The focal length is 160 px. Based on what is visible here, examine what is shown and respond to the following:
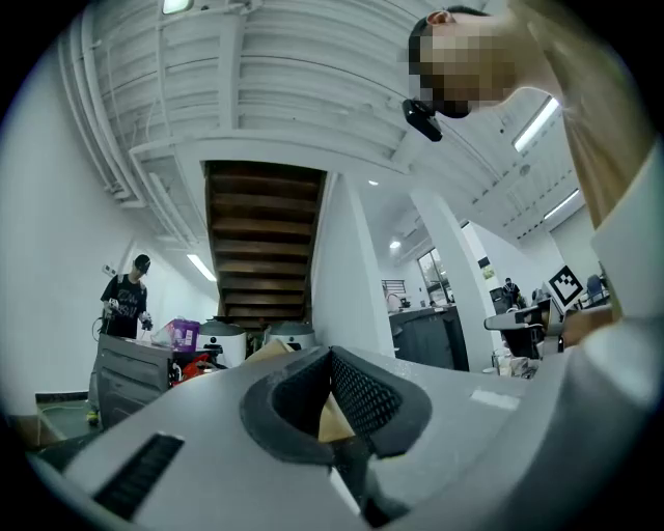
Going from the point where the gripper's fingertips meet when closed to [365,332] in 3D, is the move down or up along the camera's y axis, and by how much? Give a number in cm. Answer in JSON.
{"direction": "down", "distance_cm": 36.5}

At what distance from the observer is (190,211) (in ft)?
5.61

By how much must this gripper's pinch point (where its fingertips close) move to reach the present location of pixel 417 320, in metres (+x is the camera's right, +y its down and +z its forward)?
(0.592, 0.327, 0.882)

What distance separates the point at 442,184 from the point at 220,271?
3318 mm

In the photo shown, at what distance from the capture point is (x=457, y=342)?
1167mm

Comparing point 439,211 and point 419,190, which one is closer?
point 439,211

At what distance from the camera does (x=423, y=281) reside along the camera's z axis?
6160 mm

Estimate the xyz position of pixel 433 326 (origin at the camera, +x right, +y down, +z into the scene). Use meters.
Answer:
(0.762, 0.448, 1.025)

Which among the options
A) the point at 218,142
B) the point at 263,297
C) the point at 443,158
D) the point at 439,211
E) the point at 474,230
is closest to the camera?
the point at 218,142

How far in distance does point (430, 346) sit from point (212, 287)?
4413mm

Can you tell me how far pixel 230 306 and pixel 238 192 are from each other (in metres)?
1.71

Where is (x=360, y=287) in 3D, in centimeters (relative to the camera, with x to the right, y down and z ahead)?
(19.3, 14.2, 105.2)

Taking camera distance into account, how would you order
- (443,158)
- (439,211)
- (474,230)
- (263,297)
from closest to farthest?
(439,211) < (443,158) < (263,297) < (474,230)

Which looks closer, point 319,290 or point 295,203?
point 295,203

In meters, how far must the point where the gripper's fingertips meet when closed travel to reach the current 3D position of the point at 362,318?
0.95

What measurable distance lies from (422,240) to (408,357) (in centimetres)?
623.8

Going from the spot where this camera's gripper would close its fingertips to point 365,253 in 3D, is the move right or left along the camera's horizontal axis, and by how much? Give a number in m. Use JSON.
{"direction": "right", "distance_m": 0.221}

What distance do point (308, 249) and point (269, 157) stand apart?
1.16 m

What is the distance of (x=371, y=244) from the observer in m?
1.11

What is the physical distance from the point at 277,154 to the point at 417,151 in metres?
1.40

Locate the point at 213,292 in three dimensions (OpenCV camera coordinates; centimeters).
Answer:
(-307.5, 67.3, 346.1)

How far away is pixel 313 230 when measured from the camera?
187.1 cm

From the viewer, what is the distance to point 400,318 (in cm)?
100.8

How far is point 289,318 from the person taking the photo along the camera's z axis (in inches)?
97.08

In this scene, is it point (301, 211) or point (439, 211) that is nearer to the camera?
point (439, 211)

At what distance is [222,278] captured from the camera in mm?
1965

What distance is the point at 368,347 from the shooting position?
2.940 feet
